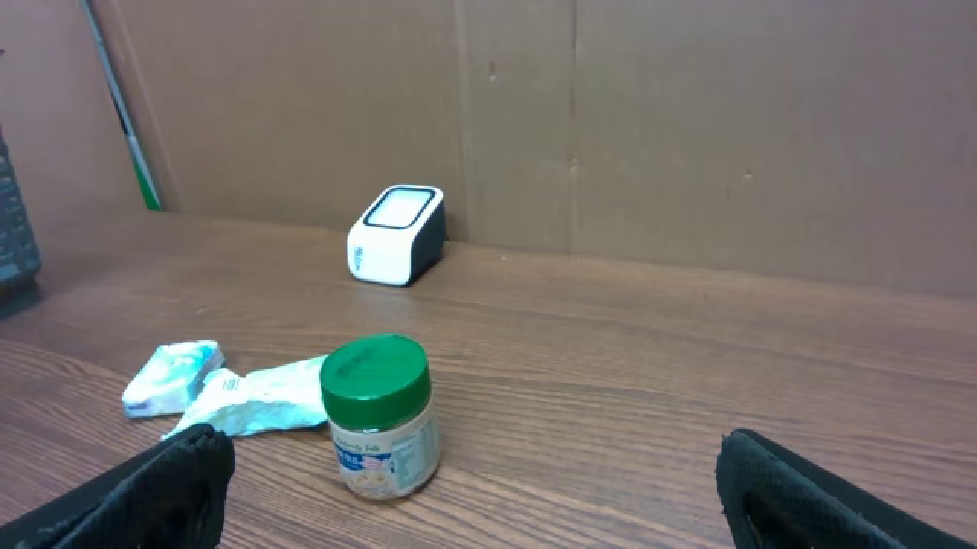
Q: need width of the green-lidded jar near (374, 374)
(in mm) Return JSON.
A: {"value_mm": 59}
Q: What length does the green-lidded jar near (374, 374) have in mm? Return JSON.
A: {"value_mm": 99}
